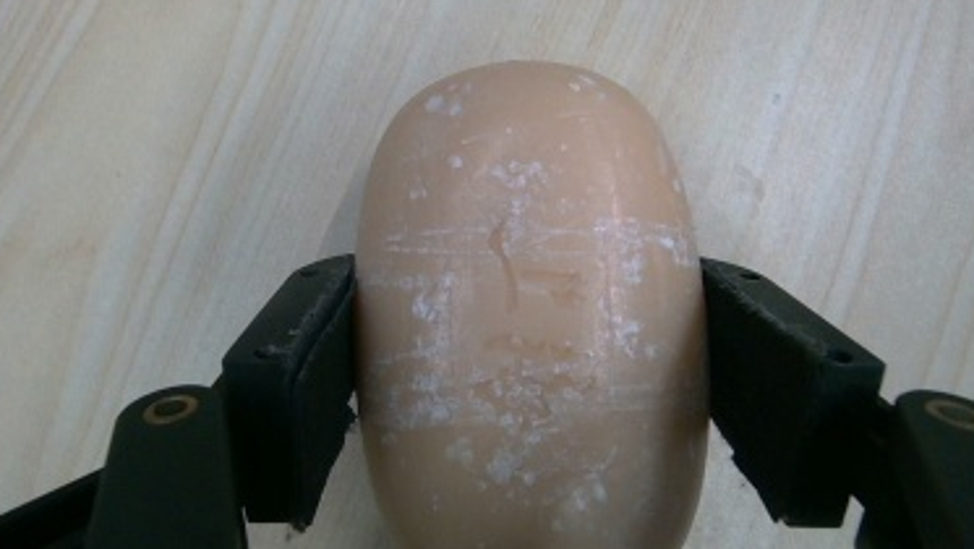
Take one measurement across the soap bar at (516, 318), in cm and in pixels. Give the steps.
True size ≈ 5.2 cm
Opposite edges: (356, 318), (703, 318)
Apparent size = 703 − 356 = 347 px
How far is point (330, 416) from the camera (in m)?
0.079
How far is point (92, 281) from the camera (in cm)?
12.6
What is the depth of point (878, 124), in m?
0.124
